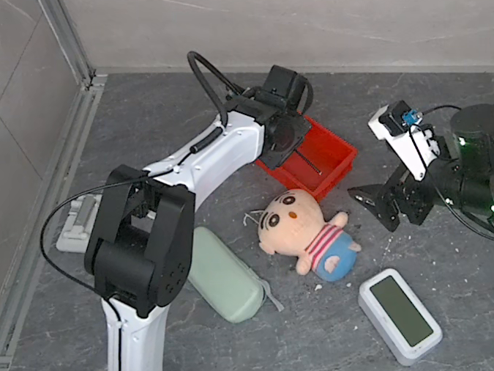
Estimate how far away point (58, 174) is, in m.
1.105
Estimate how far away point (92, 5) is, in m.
1.127
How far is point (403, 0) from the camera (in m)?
1.115
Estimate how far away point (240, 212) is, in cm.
99.7
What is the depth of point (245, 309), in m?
0.860
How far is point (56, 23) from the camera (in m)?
1.125
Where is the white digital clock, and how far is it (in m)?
(410, 331), 0.817 m
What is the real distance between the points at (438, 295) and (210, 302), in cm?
38.0
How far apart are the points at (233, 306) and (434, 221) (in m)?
0.393
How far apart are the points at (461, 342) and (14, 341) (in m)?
0.723
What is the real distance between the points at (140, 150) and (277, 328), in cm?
46.7
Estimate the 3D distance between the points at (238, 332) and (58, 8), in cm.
74.6
